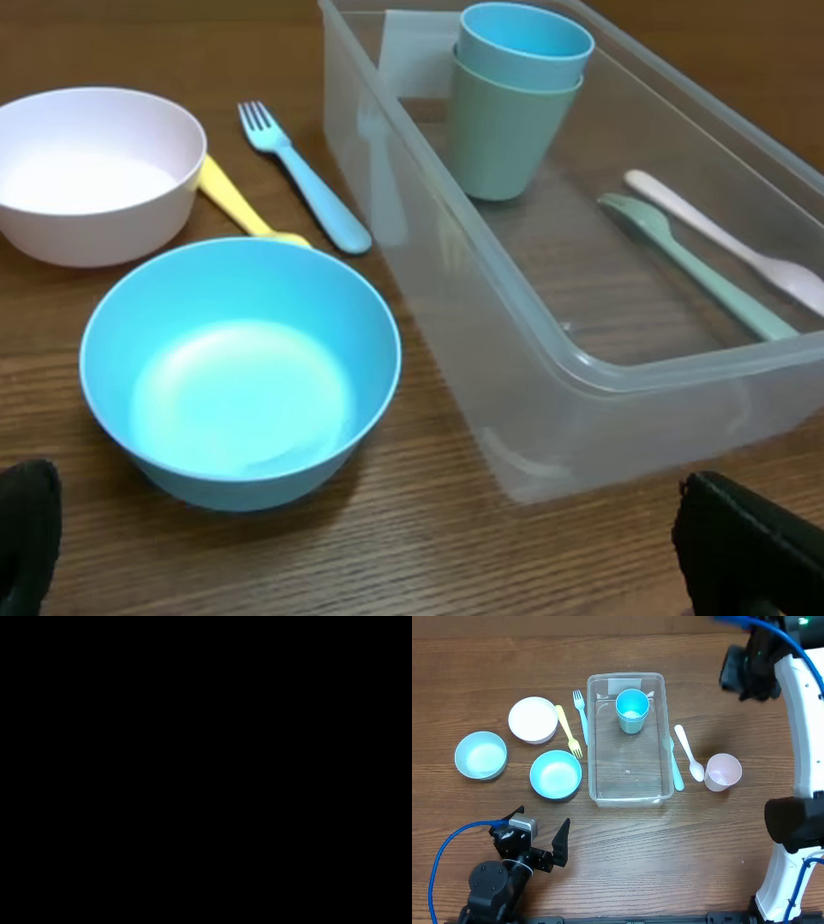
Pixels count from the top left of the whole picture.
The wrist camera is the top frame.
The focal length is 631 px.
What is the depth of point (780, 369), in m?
0.197
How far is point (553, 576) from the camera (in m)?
0.235
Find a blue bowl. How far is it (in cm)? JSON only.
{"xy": [238, 365], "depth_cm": 28.1}
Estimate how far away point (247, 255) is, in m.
0.282
